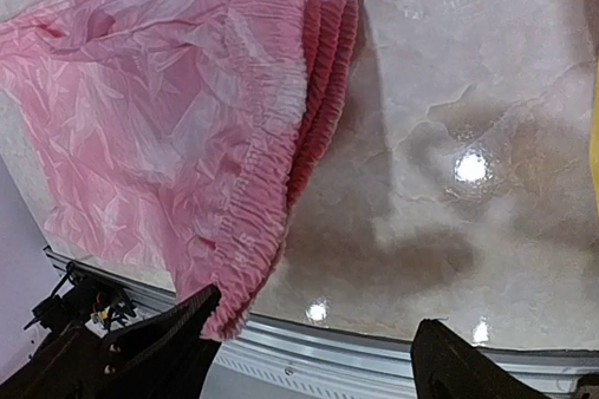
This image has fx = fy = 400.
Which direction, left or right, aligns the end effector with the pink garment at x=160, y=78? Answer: left
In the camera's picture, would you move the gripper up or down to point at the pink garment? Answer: up
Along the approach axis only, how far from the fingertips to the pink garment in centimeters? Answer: 22.2
